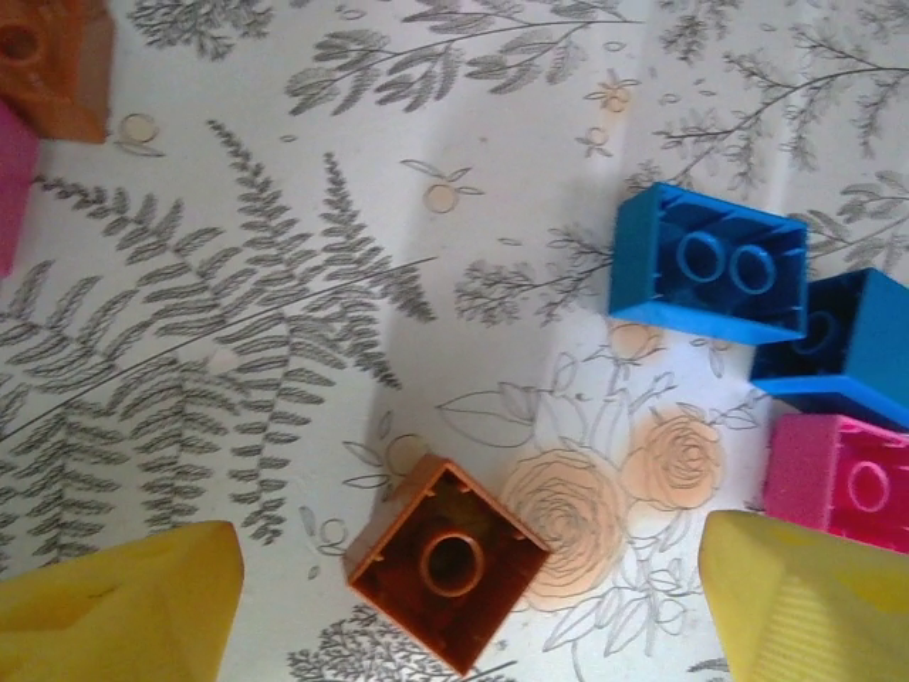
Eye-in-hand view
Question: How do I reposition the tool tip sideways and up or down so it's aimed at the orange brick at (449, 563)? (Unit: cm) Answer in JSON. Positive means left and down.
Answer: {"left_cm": 0.4, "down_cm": 2.6}

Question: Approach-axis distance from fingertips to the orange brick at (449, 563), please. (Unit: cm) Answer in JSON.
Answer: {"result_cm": 2.0}

